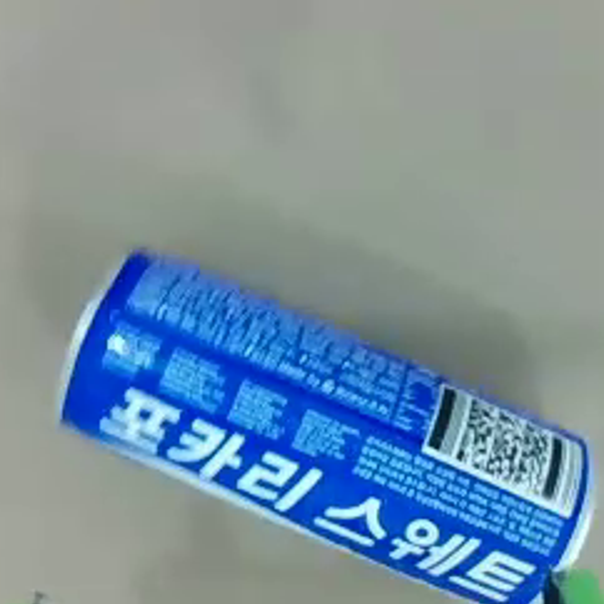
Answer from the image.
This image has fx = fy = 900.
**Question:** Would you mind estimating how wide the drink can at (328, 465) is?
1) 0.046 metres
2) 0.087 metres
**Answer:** 1)

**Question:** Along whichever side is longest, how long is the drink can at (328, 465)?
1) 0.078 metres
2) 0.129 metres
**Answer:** 2)

